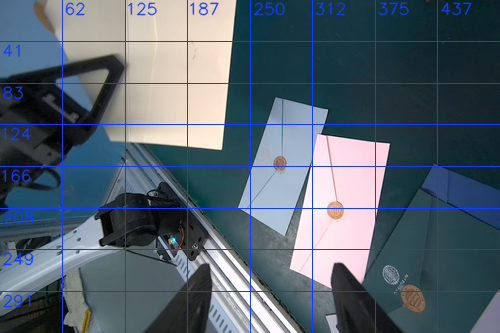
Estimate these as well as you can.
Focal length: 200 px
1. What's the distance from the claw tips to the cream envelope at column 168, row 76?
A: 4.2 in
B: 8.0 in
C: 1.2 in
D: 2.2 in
B
